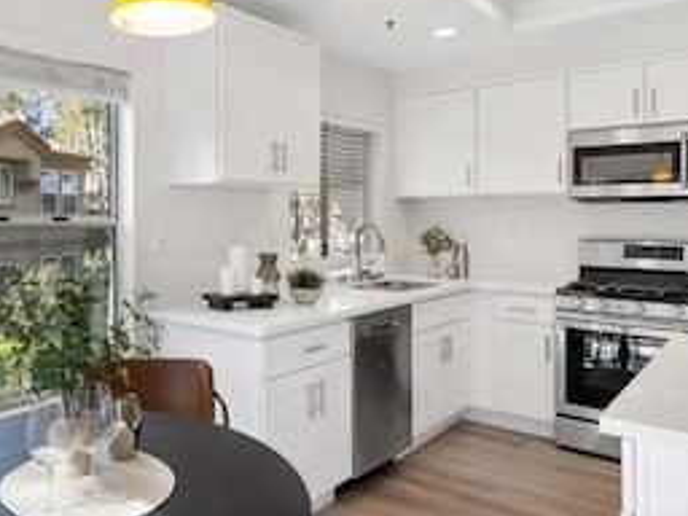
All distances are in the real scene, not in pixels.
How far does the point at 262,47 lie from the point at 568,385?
8.69 feet

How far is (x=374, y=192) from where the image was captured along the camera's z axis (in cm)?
489

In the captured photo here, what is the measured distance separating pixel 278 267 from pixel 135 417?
2.35 metres

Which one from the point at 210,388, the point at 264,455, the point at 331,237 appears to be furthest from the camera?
the point at 331,237

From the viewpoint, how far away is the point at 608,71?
4333 mm

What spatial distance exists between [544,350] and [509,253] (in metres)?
0.89

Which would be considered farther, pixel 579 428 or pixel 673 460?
pixel 579 428

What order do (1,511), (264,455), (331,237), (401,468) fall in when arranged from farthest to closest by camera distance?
(331,237) → (401,468) → (264,455) → (1,511)

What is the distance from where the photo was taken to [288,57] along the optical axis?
10.9 feet

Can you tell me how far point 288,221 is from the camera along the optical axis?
13.1 ft

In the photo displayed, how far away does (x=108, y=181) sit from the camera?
9.02 feet

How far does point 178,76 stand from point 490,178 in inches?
97.8

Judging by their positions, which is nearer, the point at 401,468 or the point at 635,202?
the point at 401,468

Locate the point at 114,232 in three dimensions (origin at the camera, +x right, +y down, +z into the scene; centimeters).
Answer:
(-108, -12, 278)

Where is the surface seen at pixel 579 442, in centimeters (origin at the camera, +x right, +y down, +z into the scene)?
(121, 101, 418)

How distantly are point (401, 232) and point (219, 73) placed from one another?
260 cm

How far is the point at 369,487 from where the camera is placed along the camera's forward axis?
3438mm

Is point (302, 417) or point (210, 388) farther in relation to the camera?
point (302, 417)

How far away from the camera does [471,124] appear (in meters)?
4.75

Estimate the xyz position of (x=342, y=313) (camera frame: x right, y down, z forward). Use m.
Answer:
(-0.05, 0.25, 3.12)

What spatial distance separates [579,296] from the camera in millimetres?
4180

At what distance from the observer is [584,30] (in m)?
4.19

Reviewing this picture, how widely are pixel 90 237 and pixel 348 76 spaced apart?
2.44 metres
